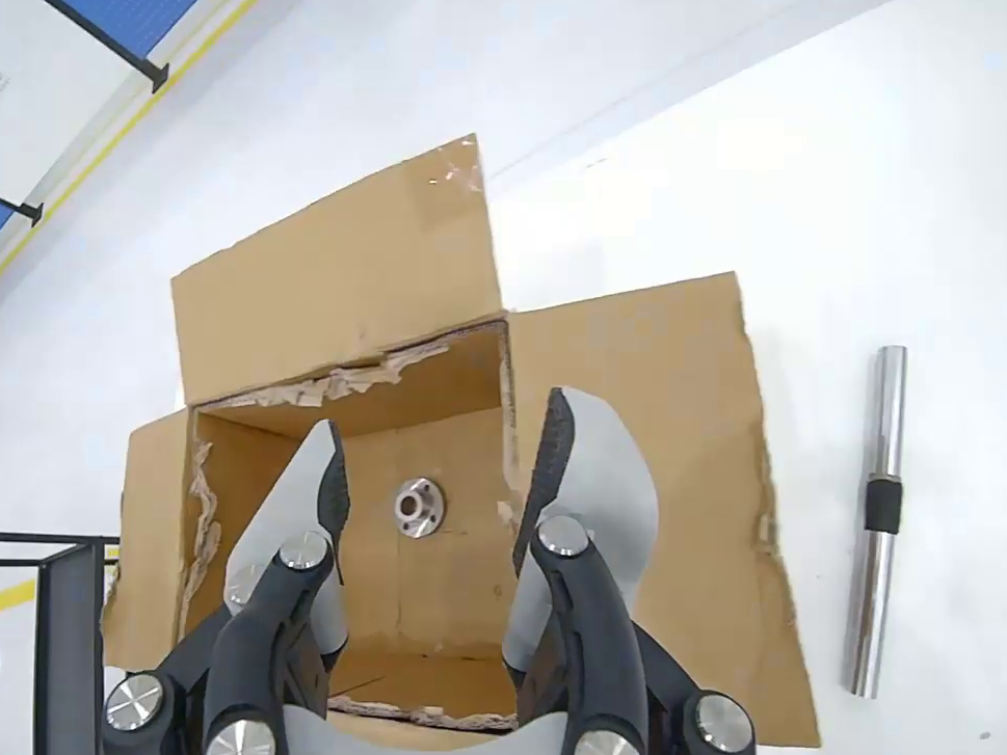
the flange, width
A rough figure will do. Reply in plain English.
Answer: My estimate is 5 cm.
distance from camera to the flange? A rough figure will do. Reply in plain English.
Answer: Its depth is about 48 cm.
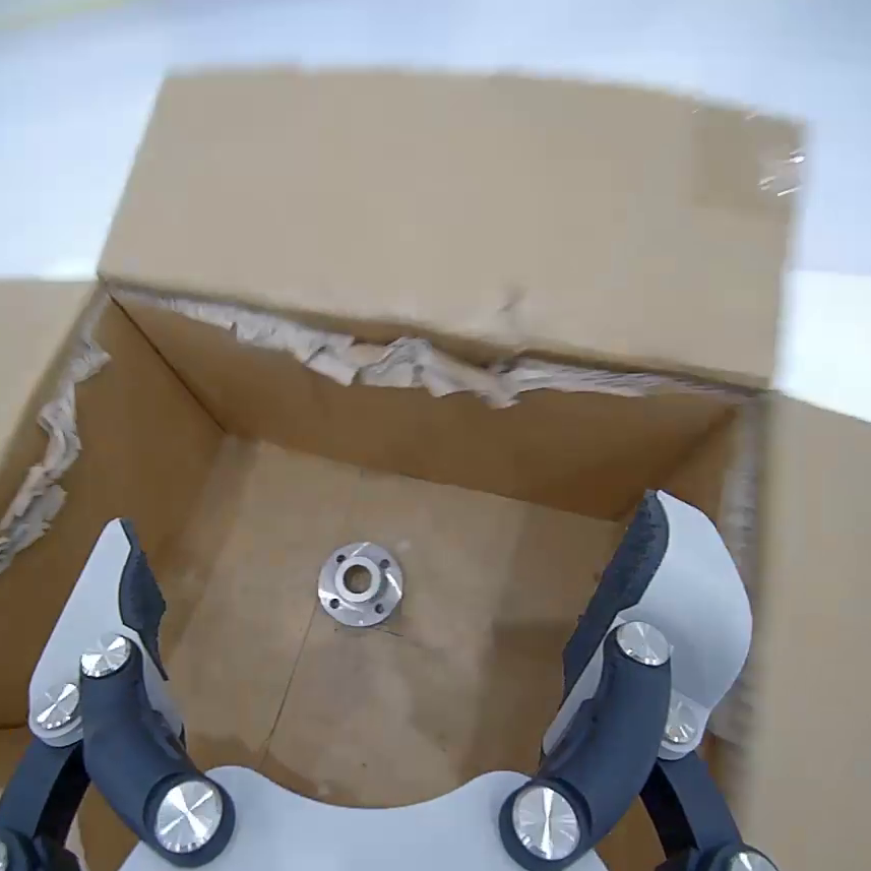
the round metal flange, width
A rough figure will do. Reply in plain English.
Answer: My estimate is 6 cm.
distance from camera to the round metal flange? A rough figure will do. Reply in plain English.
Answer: Its depth is about 32 cm.
